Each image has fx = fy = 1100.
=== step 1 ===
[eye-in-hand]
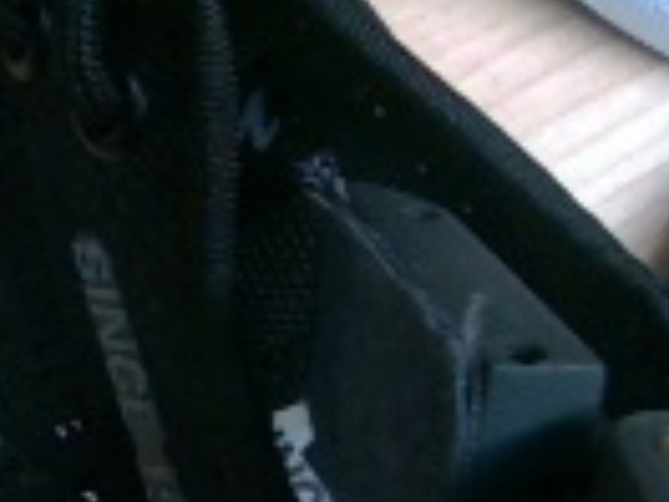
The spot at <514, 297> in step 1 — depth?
3.5 in.
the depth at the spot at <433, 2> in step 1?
10.0 in.
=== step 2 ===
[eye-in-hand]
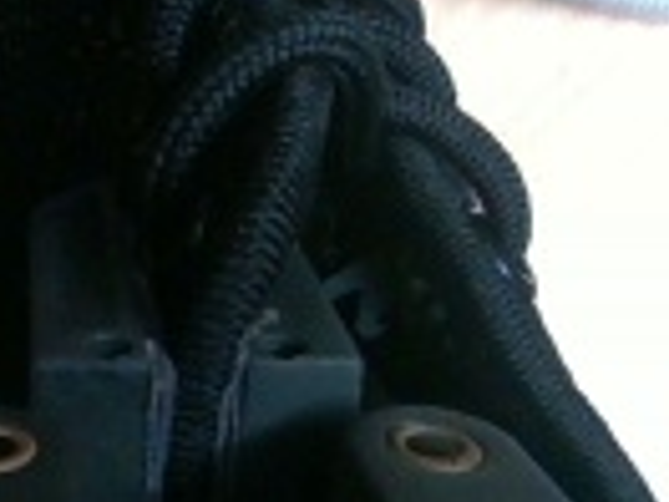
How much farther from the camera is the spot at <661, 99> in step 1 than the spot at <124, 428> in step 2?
7.2 in.
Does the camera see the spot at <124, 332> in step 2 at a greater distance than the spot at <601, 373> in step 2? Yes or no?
No.
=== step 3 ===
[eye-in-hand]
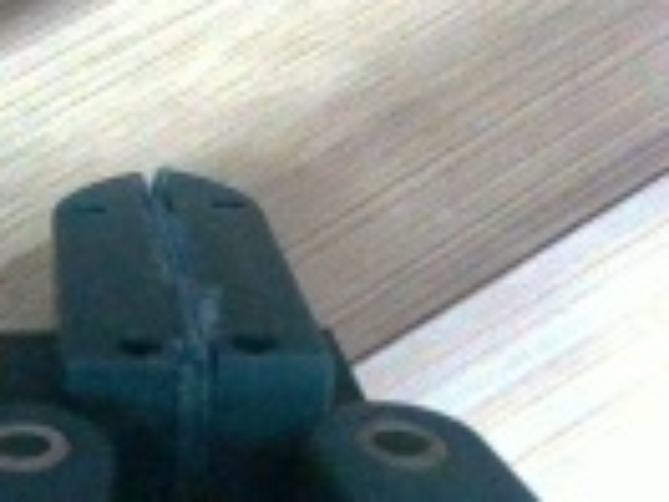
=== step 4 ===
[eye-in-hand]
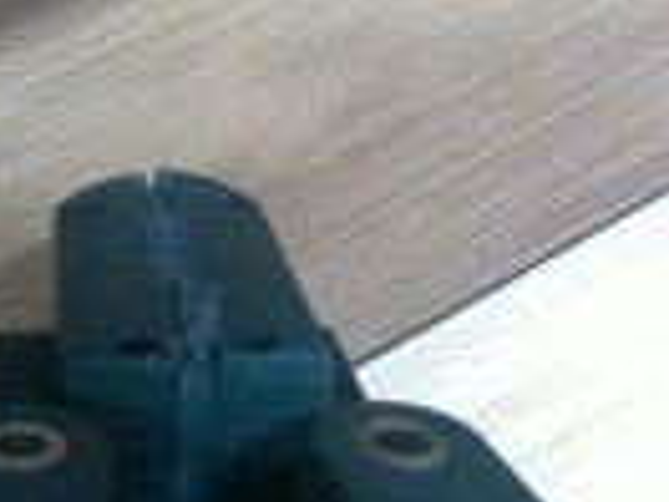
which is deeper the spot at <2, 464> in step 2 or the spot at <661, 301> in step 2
The spot at <661, 301> in step 2.
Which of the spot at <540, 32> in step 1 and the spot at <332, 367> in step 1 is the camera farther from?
The spot at <540, 32> in step 1.
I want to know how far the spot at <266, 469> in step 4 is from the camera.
3.2 in.
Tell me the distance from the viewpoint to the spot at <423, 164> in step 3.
4.9 in.
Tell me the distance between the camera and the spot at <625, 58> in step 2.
10.6 in.
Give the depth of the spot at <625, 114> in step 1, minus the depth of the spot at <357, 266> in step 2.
6.0 in.
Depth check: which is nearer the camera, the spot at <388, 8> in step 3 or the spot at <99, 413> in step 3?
The spot at <99, 413> in step 3.
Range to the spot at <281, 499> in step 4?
3.1 in.
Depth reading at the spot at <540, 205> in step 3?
4.8 in.
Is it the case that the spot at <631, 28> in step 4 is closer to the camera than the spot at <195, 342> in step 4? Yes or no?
No.
